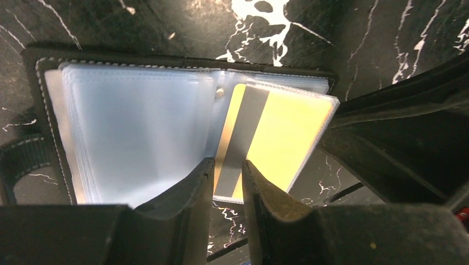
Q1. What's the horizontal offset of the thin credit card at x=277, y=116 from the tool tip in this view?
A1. right: 2.9 cm

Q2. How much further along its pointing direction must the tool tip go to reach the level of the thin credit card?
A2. roughly 1.3 cm

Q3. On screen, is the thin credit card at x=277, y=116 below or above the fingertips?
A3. above

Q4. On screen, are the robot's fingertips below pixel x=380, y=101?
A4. yes

